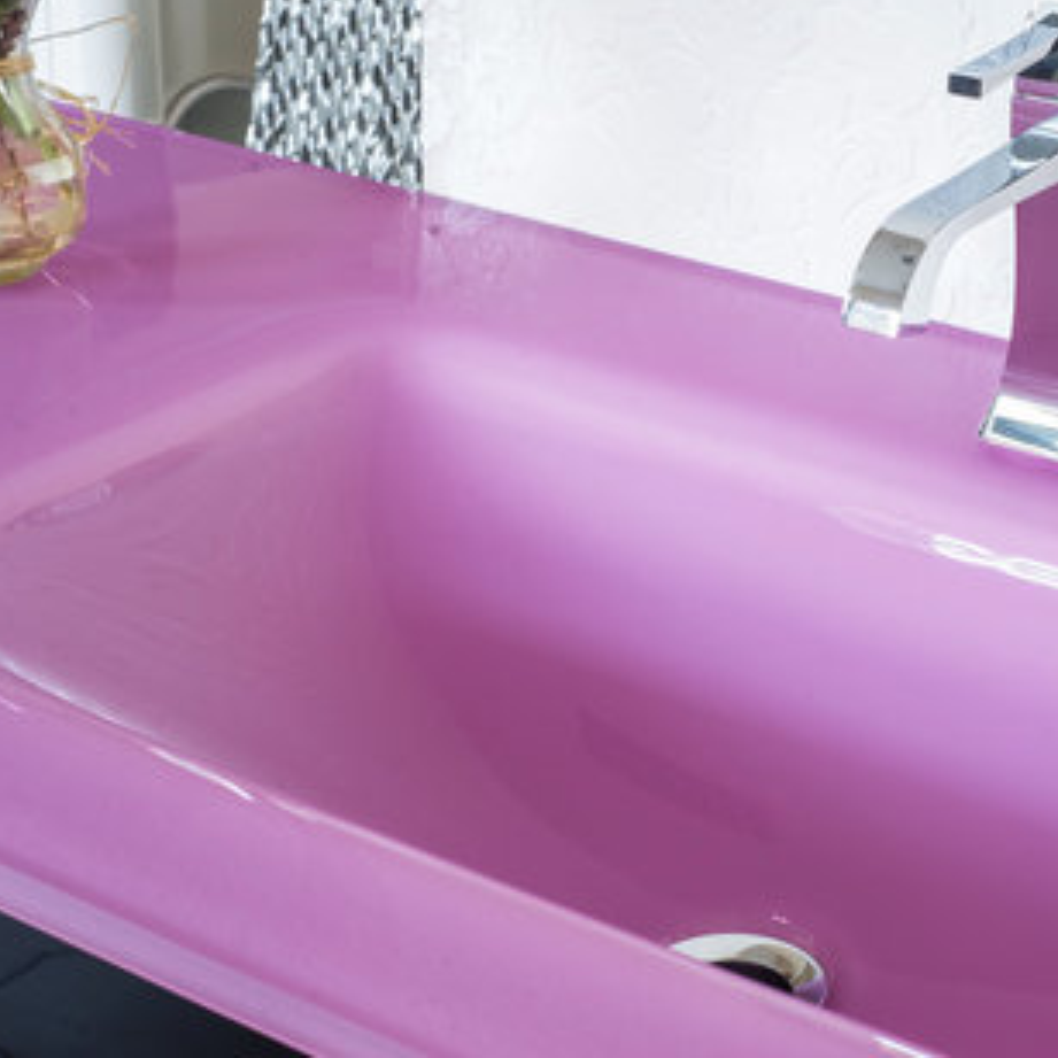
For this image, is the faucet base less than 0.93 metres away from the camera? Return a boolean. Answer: false
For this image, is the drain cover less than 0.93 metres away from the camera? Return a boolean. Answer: false
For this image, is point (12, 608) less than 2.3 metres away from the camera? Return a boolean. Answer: true
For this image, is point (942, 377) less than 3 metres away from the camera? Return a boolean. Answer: true
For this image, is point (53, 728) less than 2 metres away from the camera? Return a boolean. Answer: true
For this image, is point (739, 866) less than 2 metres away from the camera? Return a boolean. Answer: true
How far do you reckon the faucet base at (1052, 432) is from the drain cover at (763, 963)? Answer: approximately 0.24 metres
